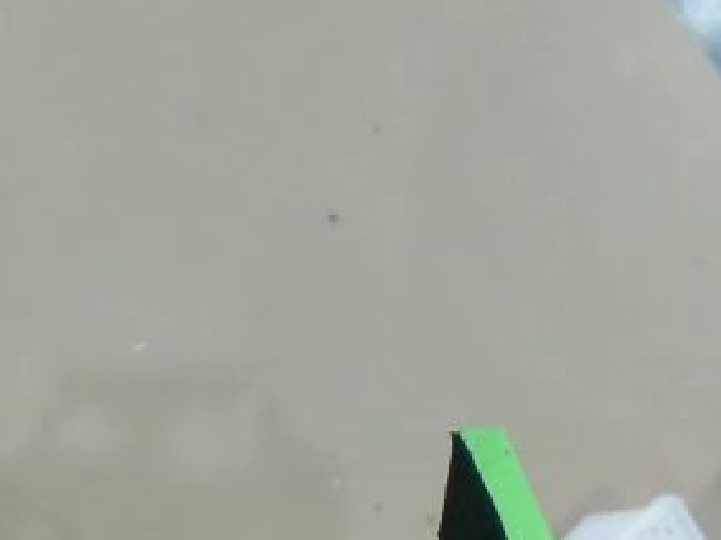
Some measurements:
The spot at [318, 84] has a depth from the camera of 459 millimetres.
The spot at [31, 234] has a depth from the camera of 411 millimetres.
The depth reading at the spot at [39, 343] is 404 millimetres.
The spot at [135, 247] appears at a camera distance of 422 millimetres.
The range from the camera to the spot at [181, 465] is 411 millimetres.
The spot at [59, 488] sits 395 millimetres from the camera.
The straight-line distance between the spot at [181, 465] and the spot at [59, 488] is 57 millimetres.
